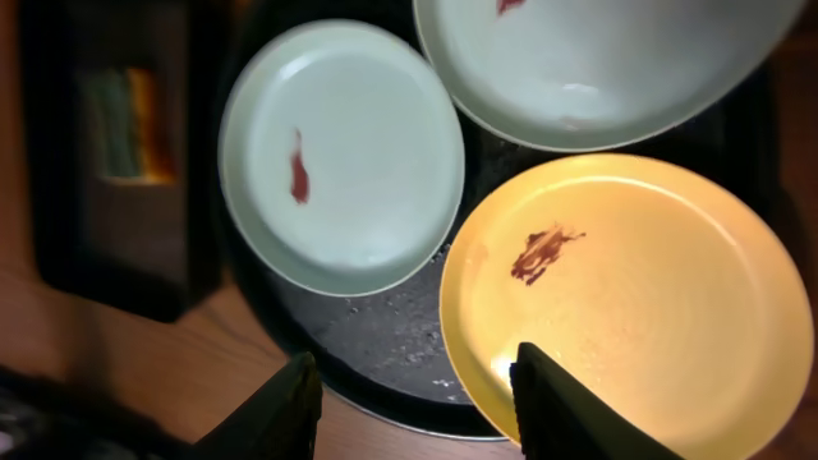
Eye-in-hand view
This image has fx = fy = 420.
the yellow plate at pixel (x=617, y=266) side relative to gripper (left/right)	Right.
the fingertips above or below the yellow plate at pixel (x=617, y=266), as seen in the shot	Below.
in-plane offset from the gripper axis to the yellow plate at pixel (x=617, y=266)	Right 12.3 centimetres; down 4.9 centimetres.
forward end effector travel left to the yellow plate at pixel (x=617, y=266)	13.8 centimetres.
